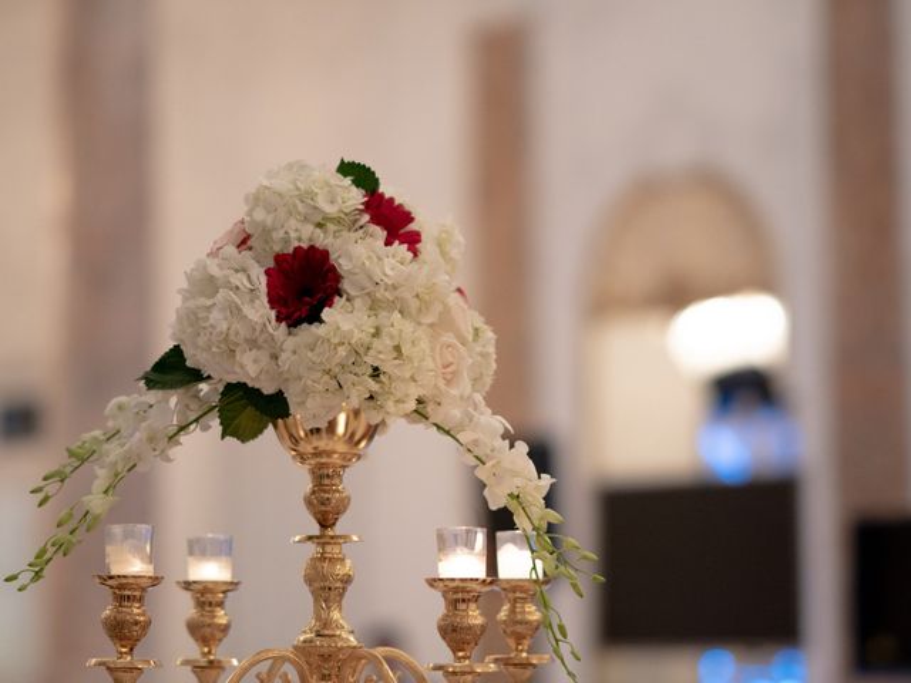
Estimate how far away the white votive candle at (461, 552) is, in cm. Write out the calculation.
Endpoints: (461, 526), (461, 579)
Real size ≈ 8.3 cm
Size in the image = 579 − 526 = 53 px
Focal length ≈ 2440 px
Distance = focal length × real size / size in the image = 2440 × 8.3 / 53 = 382.1 cm
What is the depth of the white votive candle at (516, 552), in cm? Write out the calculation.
Endpoints: (517, 530), (517, 580)
Real size ≈ 8.0 cm
Size in the image = 580 − 530 = 50 px
Distance = focal length × real size / size in the image = 2440 × 8.0 / 50 = 390.4 cm
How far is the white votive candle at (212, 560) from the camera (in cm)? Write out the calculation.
Endpoints: (209, 533), (209, 581)
Real size ≈ 8.1 cm
Size in the image = 581 − 533 = 48 px
Distance = focal length × real size / size in the image = 2440 × 8.1 / 48 = 411.8 cm
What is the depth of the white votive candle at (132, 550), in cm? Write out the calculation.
Endpoints: (129, 523), (129, 575)
Real size ≈ 8.3 cm
Size in the image = 575 − 523 = 52 px
Distance = focal length × real size / size in the image = 2440 × 8.3 / 52 = 389.5 cm
